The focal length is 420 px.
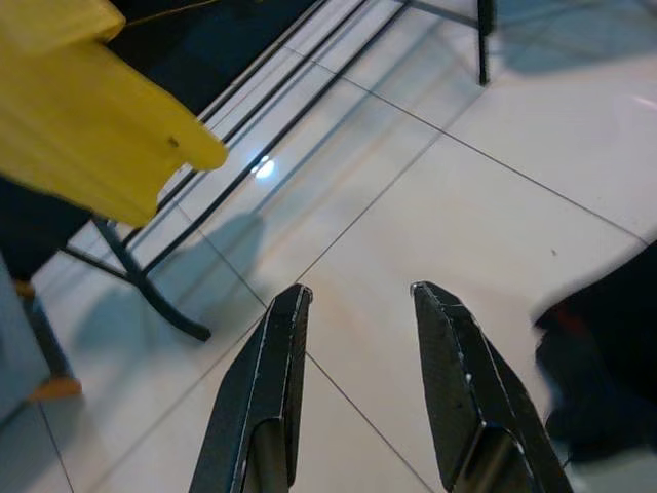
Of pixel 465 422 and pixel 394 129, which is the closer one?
pixel 465 422

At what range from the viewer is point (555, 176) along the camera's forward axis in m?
0.810

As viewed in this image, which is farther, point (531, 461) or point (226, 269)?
point (226, 269)

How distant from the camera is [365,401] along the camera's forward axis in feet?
2.443

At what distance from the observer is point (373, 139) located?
3.188 feet

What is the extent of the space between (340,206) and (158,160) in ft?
1.266

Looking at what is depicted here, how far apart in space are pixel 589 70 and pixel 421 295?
3.305 ft

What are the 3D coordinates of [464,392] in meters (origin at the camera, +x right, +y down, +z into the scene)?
(0.024, 0.026, 0.073)

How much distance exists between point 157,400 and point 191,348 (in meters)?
0.125

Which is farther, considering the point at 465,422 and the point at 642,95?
the point at 642,95

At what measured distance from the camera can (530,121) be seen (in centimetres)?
86.6

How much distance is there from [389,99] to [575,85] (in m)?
0.399

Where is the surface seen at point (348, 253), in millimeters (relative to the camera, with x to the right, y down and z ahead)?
(38, 18, 873)

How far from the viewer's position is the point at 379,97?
1.022 metres

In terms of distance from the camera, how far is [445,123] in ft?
3.040

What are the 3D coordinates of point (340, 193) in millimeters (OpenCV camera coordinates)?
(22, -116, 940)

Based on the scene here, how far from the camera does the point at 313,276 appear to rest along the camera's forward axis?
34.52 inches

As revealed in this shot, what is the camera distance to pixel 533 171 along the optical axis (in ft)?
2.711

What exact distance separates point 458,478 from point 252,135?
1120 mm

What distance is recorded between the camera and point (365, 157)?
0.957m

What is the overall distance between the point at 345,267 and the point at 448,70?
540 mm
